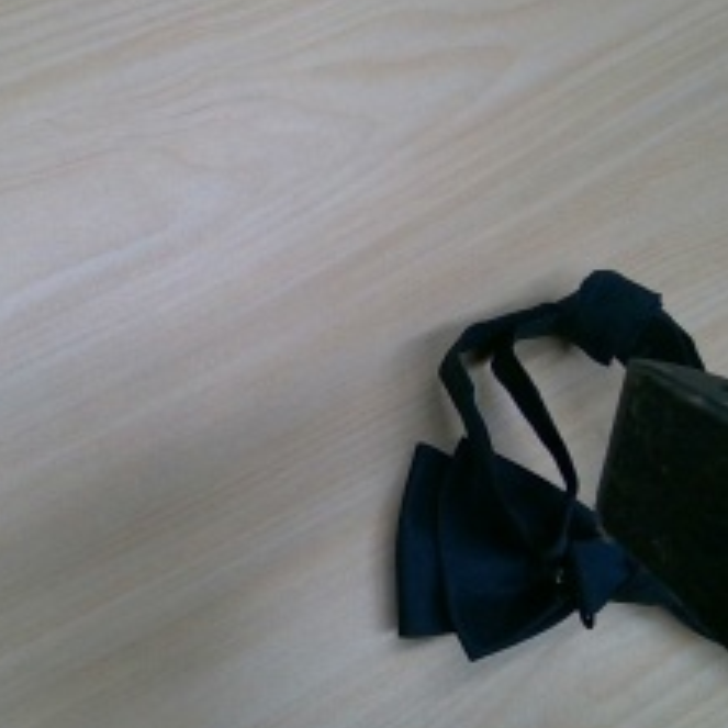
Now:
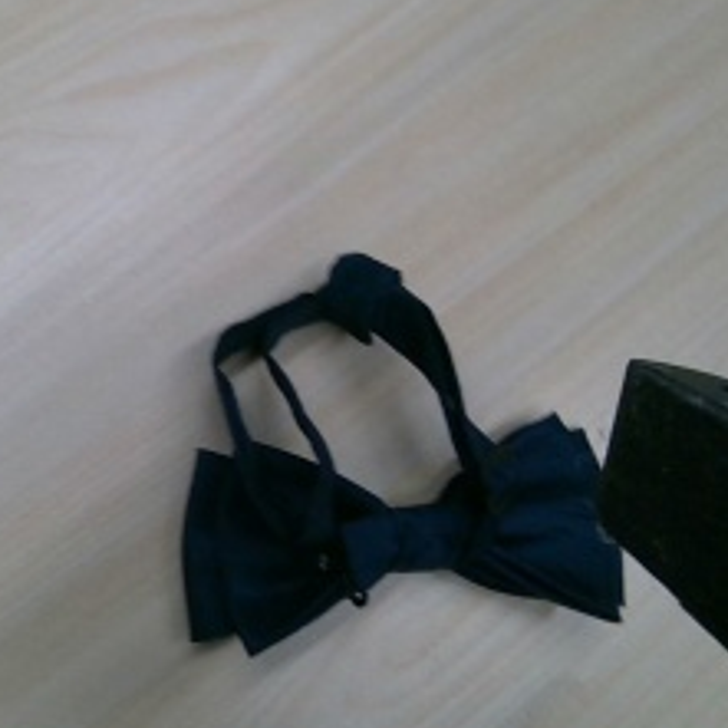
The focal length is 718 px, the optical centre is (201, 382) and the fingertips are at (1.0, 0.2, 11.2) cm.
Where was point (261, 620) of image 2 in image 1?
[486, 625]
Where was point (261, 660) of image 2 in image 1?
[473, 666]
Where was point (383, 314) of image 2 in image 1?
[637, 336]
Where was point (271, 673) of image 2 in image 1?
[471, 681]
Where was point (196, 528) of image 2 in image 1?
[411, 522]
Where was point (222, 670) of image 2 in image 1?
[423, 670]
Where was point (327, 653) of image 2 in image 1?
[527, 670]
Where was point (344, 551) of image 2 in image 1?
[575, 569]
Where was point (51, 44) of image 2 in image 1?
[301, 15]
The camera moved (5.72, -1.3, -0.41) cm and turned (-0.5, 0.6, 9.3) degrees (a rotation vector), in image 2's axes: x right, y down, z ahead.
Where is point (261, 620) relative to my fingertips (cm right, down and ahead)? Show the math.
Same point in image 1: (486, 625)
Lens distortion: small
With the camera's turn undone = (486, 625) rotated by (0.5, -0.6, -9.3) degrees = (511, 569)
Disparity in x = 511 - 261 = 250 px
Pixels from centre = 511 - 201 = 310 px
Depth = (focal length * move right - pixels from centre * move ahead) / disparity = (718 * 5.72 - 310 * (-0.41)) / 250 = (4106.96 - (-127.1)) / 250 = 4234.06 / 250 = 16.9 cm
Right of the camera = (x - centre x) * depth / focal length = (261 - 201) * 16.9 / 718 = 1.4 cm
Down from the camera = (y - centre y) * depth / focal length = (620 - 382) * 16.9 / 718 = 5.6 cm
Offset = (right, down, depth) - fingertips = (1.4, 5.6, 16.9) - (1.0, 0.2, 11.2) = (0.4, 5.4, 5.7) cm
Would closing now pinch that exact spot? no
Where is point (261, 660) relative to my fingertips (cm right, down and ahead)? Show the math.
Same point in image 1: (473, 666)
Lens distortion: small
With the camera's turn undone = (473, 666) rotated by (0.5, -0.6, -9.3) degrees = (505, 611)
Disparity in x = 505 - 261 = 244 px
Pixels from centre = 505 - 201 = 304 px
Depth = (focal length * move right - pixels from centre * move ahead) / disparity = (718 * 5.72 - 304 * (-0.41)) / 244 = (4106.96 - (-124.64)) / 244 = 4231.6 / 244 = 17.3 cm
Right of the camera = (x - centre x) * depth / focal length = (261 - 201) * 17.3 / 718 = 1.4 cm
Down from the camera = (y - centre y) * depth / focal length = (660 - 382) * 17.3 / 718 = 6.7 cm
Offset = (right, down, depth) - fingertips = (1.4, 6.7, 17.3) - (1.0, 0.2, 11.2) = (0.4, 6.5, 6.1) cm
Would closing now pinch that exact spot? no
